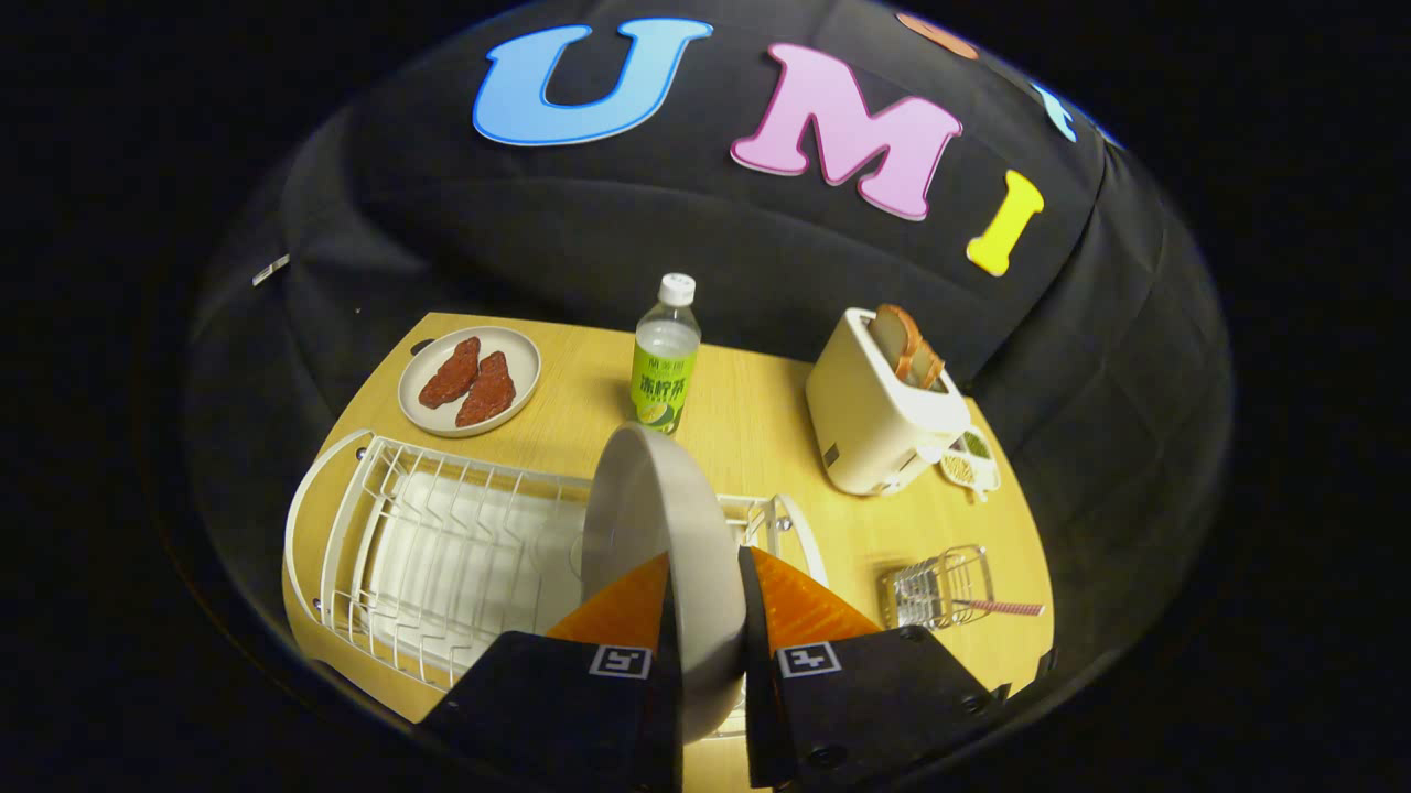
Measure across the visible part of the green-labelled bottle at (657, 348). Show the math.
True size ≈ 5.7 cm
Edge pixels: (635, 343), (695, 359)
Size in the image = √((695 − 635)² + (359 − 343)²) = 62 px
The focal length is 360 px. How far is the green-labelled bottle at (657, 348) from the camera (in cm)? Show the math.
Depth = focal length × true size ÷ size in the image = 360 × 5.7 ÷ 62 = 33.1 cm
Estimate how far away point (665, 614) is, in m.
0.088
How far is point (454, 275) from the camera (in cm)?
46.7
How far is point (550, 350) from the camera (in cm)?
48.1
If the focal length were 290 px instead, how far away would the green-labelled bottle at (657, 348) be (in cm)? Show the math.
Depth = focal length × true size ÷ size in the image = 290 × 5.7 ÷ 62 = 26.7 cm
